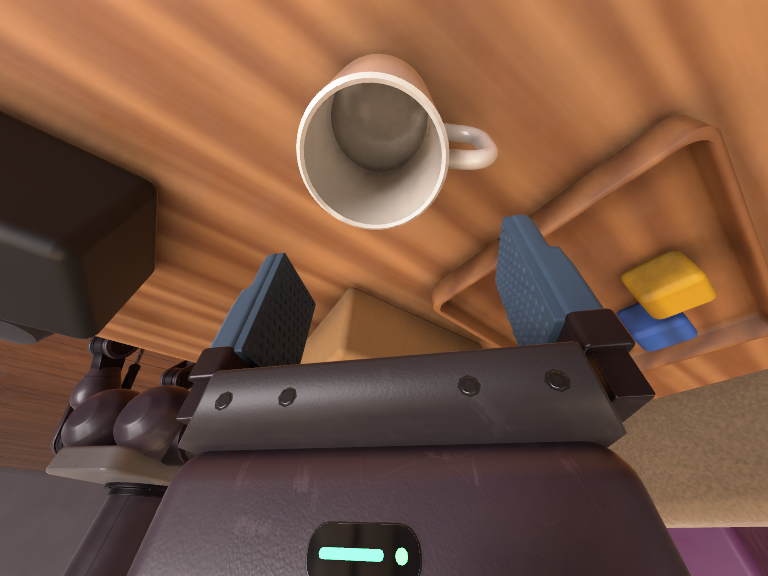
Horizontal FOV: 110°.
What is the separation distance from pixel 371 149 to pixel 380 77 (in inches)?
3.97

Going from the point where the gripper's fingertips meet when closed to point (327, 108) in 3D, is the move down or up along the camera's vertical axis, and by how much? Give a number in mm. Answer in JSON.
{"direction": "up", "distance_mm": 114}

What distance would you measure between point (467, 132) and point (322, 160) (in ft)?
0.340

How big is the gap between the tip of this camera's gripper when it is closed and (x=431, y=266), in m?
0.200

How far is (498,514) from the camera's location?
4.4 centimetres

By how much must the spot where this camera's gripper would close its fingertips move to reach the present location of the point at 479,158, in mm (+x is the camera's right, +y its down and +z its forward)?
(51, -66, 30)

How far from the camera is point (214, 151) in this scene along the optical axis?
0.235 m

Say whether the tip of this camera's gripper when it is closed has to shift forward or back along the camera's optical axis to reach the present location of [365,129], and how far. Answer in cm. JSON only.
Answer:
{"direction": "forward", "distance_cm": 8.3}

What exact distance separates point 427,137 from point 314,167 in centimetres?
9.1

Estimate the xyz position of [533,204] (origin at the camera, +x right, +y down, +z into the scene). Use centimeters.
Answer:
(14.3, -8.0, 26.1)

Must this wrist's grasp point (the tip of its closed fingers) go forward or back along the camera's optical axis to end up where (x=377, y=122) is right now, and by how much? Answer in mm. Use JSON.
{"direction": "forward", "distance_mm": 79}

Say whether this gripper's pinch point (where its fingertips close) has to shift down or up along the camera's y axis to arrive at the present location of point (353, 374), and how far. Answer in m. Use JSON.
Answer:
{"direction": "down", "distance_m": 0.031}

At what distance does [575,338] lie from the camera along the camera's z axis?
69 mm

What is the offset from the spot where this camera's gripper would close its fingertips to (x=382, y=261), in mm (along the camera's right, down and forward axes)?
(-7, -21, 189)

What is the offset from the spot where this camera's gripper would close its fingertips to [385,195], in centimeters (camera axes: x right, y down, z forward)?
(-0.4, -6.1, 7.8)

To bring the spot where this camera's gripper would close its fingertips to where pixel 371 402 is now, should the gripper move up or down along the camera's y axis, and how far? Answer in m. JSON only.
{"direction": "down", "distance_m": 0.036}

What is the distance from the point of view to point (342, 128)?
0.214 metres

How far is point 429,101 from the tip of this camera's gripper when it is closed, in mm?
82

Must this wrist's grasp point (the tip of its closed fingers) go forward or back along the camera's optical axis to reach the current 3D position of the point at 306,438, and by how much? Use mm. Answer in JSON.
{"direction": "back", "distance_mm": 72}

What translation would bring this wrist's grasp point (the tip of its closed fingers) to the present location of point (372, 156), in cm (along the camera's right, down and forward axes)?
(-1.5, -10.0, 9.7)
